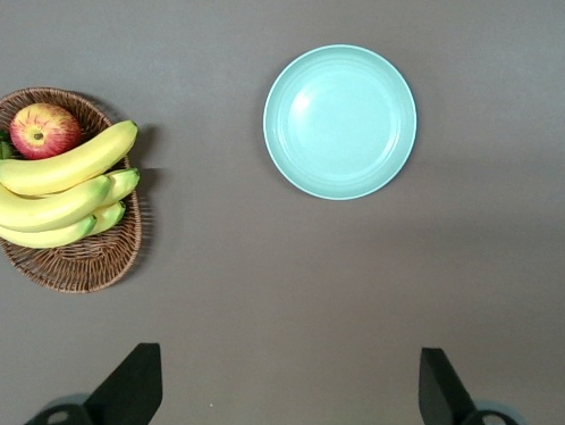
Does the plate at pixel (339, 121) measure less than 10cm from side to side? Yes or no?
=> No.
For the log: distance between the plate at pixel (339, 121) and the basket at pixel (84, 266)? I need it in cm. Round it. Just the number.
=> 42
